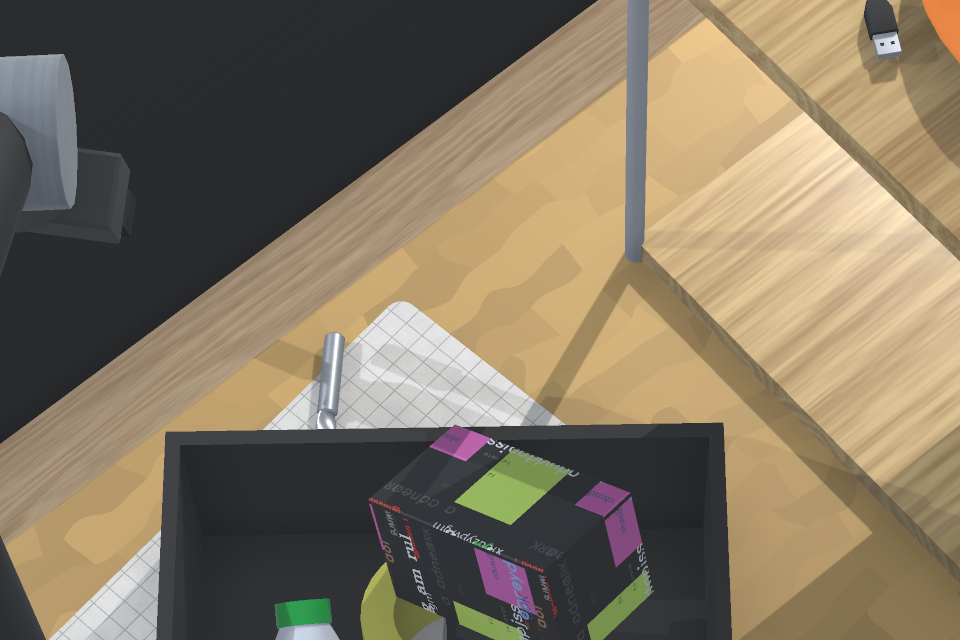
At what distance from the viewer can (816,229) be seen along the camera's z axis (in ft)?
6.711

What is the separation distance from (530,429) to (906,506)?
0.764 feet

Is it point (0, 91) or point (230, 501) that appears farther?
point (230, 501)

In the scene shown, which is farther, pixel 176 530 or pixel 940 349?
pixel 940 349

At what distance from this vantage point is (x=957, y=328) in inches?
79.21

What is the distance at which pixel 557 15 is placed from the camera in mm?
2839

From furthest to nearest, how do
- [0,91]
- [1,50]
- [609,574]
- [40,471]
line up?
[40,471], [1,50], [609,574], [0,91]

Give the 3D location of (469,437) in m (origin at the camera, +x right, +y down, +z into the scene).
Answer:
(-0.006, 0.062, 1.846)

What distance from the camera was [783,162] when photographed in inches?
81.41

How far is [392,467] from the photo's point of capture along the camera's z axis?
6.242 feet

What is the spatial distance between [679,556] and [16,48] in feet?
2.073

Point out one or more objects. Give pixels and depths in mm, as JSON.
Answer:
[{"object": "box", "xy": [510, 542], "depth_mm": 1769}]

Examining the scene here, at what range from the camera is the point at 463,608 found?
1.820 m

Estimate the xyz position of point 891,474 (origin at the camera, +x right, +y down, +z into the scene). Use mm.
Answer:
(232, 87, 1970)

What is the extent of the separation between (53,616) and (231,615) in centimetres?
10.1

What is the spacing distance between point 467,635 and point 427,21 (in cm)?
84.9

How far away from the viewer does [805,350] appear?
200.8cm

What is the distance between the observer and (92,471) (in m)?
2.683
